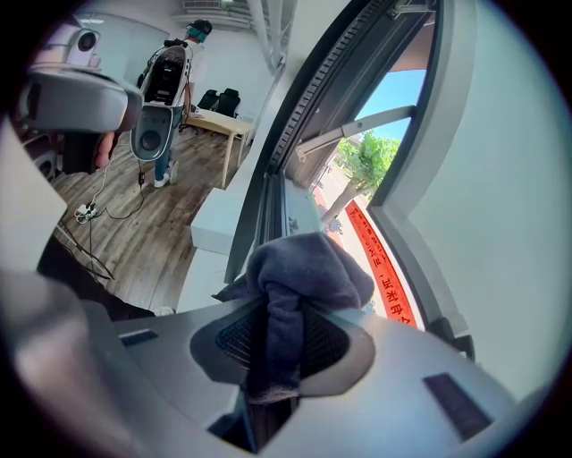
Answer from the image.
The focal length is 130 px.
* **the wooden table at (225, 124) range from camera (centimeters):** 109.9
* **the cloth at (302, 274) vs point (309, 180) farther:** point (309, 180)
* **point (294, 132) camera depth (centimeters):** 22.4
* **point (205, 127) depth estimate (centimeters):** 102.4
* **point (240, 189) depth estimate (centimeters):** 163.1
